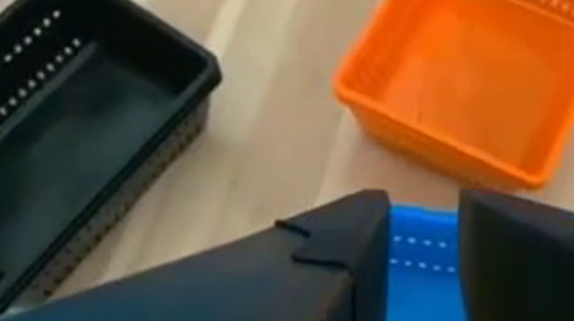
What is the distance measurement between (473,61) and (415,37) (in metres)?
0.038

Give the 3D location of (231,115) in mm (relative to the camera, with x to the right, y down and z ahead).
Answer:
(-31, -27, 409)

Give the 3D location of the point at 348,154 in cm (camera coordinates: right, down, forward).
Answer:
(3.5, -0.4, 39.2)

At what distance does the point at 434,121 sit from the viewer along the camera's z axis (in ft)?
1.294

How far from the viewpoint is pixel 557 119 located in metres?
0.358

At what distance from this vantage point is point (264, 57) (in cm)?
42.6

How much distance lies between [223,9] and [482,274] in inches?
14.84

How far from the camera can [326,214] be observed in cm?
9.1

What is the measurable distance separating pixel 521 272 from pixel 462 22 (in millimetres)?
366

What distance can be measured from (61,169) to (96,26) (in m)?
0.084

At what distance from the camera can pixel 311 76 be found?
1.369 ft

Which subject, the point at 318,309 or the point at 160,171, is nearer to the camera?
the point at 318,309

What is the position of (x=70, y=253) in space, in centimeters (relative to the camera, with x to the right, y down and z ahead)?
(-10.2, 4.3, 35.0)

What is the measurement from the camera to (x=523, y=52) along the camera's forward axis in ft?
1.343

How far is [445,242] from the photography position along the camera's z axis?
32.1 centimetres

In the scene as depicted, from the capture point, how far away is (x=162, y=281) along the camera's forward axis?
6.3 cm

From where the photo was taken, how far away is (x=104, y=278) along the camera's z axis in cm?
36.8

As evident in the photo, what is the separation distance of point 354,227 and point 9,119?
0.361m

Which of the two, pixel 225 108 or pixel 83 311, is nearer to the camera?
pixel 83 311

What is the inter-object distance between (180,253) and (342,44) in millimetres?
158
